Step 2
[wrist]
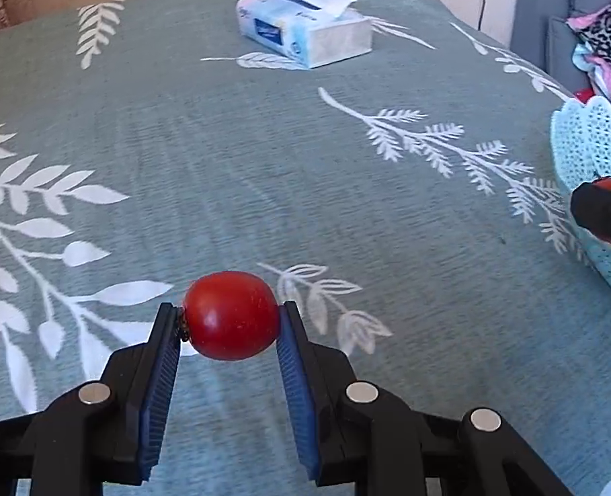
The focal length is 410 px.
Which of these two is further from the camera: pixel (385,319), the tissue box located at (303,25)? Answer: the tissue box located at (303,25)
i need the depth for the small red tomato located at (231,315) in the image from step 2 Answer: 0.109 m
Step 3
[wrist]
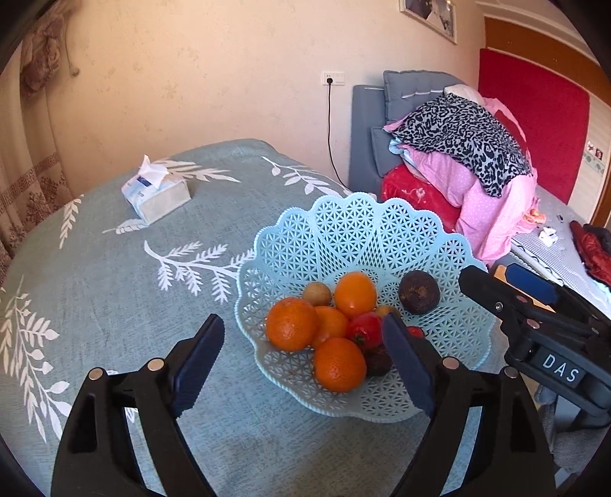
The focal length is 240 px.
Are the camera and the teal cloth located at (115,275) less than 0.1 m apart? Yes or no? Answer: no
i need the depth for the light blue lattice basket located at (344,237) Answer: 0.252 m
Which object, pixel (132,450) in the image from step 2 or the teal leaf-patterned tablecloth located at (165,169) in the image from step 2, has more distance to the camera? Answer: the teal leaf-patterned tablecloth located at (165,169) in the image from step 2
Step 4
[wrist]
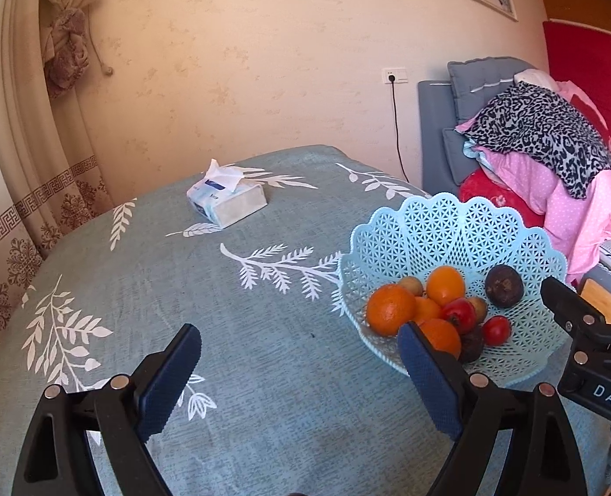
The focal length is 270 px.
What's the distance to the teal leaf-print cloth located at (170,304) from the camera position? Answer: 0.284 m
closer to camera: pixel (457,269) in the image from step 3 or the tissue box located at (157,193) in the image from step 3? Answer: pixel (457,269) in the image from step 3
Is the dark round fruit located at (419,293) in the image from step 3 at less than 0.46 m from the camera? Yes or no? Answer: yes
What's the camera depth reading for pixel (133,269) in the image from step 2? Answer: 0.211 m
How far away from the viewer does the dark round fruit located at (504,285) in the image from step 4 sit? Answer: 0.193 m
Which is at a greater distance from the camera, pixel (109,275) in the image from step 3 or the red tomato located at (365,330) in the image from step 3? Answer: pixel (109,275) in the image from step 3
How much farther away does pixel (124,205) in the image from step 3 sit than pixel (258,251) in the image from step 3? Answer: 0.156 m
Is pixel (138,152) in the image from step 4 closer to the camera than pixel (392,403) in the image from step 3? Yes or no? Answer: no
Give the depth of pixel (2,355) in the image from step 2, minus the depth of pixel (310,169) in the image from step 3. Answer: -0.267 m
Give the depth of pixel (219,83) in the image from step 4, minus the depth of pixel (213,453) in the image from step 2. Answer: 0.796 m
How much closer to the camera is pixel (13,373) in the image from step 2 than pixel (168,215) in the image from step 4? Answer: 0.311 m
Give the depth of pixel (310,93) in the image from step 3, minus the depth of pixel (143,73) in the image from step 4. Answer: 0.332 m
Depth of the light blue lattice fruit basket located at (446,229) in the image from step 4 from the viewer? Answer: 0.268 m
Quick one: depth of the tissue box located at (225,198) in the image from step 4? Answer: 0.387 m
